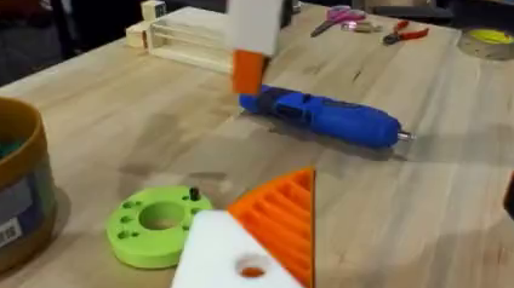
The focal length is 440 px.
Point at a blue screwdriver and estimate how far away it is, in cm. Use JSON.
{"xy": [360, 124], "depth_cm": 49.8}
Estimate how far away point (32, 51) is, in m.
2.868
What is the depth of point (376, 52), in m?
0.788
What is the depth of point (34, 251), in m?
0.356
